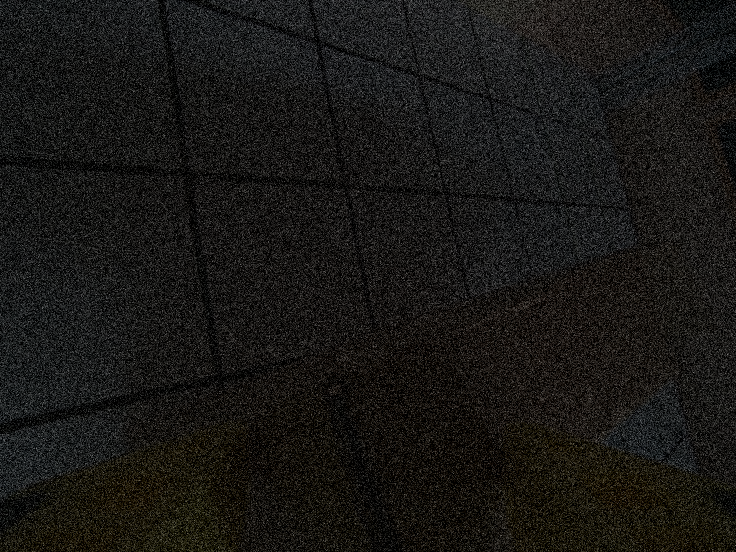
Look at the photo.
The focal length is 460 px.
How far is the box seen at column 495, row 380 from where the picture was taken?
About 10 centimeters.

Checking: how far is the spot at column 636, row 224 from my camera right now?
64 centimeters or so.

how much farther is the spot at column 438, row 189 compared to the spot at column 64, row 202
The spot at column 438, row 189 is farther by 16 centimeters.

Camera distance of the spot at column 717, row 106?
57 centimeters, roughly.

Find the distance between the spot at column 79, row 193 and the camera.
Depth: 19 centimeters.

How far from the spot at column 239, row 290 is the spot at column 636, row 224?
It's about 61 centimeters.

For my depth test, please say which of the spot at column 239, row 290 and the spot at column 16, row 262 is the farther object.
Looks like the spot at column 239, row 290.

